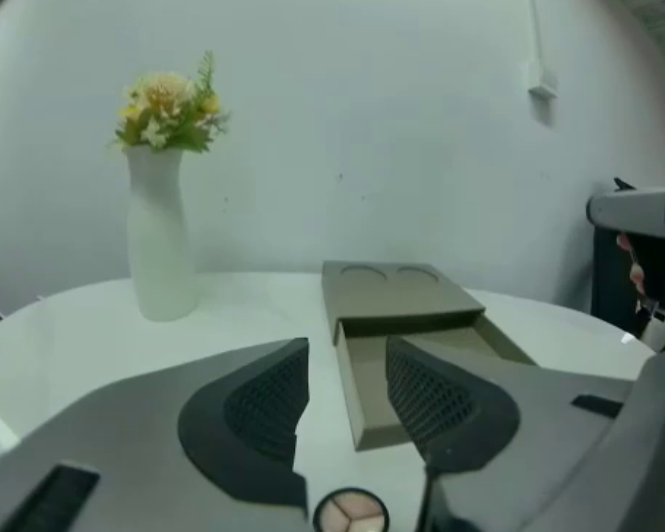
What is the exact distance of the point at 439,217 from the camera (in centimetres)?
46.7

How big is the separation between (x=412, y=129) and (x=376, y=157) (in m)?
0.103

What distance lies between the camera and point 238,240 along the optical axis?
47.7 cm

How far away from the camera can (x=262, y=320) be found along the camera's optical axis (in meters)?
0.326

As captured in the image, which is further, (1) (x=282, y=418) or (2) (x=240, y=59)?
(2) (x=240, y=59)

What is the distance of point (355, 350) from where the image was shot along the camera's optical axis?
28.2cm

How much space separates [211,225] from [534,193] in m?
0.836

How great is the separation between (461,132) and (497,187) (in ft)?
0.566

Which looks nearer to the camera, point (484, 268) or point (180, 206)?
point (180, 206)

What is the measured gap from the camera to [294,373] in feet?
0.351

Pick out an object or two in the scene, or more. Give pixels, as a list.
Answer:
- small round makeup compact [354,519]

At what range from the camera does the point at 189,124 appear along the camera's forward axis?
0.654ft

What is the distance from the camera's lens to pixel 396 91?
36.0cm

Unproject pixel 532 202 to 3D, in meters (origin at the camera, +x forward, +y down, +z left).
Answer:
(0.455, -0.161, -0.555)

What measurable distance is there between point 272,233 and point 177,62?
0.464 metres

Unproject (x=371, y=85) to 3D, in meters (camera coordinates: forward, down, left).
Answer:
(0.356, -0.368, -0.076)

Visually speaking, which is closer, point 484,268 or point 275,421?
point 275,421

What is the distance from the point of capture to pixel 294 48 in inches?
12.69
